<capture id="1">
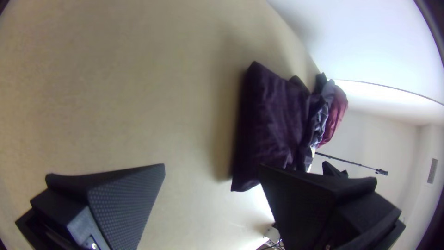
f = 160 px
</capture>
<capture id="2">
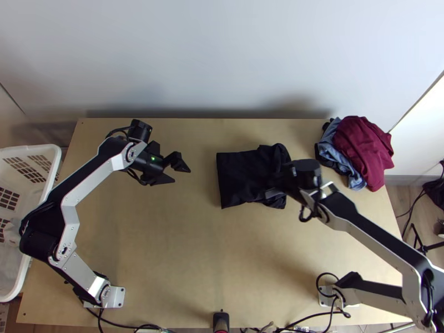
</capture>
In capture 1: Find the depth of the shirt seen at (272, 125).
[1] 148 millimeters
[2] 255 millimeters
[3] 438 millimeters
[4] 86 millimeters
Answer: [2]
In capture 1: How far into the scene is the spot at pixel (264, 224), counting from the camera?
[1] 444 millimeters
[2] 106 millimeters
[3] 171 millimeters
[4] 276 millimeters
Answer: [1]
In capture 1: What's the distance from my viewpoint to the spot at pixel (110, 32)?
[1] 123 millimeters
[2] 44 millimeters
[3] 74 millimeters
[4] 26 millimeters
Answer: [1]
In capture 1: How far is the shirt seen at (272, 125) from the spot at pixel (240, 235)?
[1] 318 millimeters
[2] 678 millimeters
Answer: [1]
